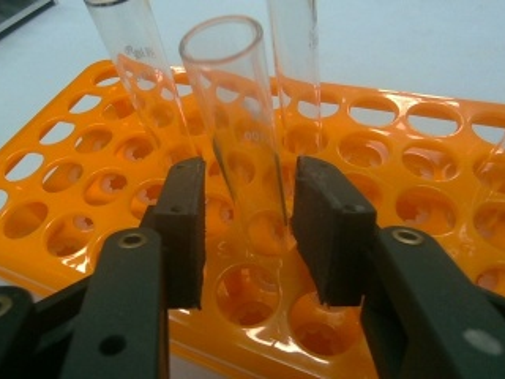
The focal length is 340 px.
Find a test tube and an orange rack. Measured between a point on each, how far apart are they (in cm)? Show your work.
Test tube: pixel (123, 21), depth ≈ 8.5 cm
Orange rack: pixel (63, 188), depth ≈ 14.0 cm
Offset in the image plane ≈ 5.8 cm
Depth offset = 14.0 − 8.5 = 5.5 cm
Distance = √(offset in the image plane² + depth offset²) = √(5.8² + 5.5²) = 8.0 cm
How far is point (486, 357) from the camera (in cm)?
4.4
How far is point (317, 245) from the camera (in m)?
0.082
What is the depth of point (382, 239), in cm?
7.1
